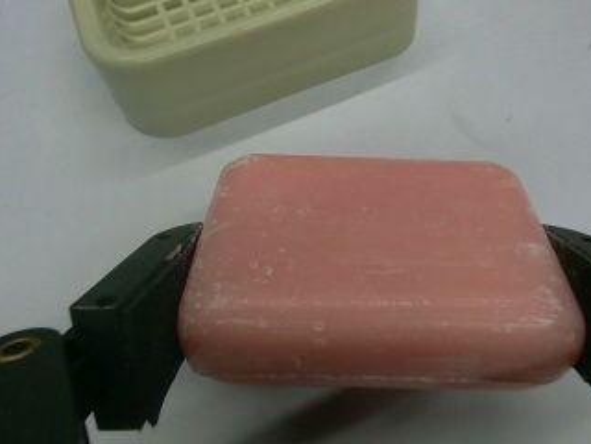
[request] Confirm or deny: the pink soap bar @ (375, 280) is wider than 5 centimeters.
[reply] yes
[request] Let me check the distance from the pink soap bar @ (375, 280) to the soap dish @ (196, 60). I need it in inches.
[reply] 3.8 inches
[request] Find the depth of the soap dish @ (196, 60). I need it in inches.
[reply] 5.0 inches
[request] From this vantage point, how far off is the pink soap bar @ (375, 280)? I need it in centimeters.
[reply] 7.2 centimeters
